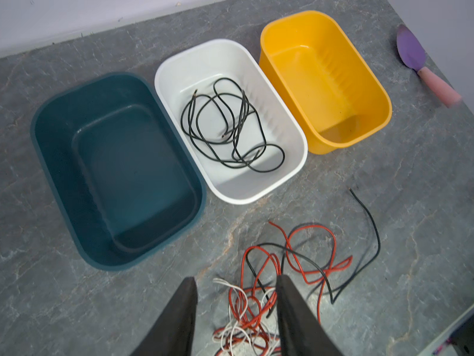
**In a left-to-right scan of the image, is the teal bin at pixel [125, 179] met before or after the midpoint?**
before

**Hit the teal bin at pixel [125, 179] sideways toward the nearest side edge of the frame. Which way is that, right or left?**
left

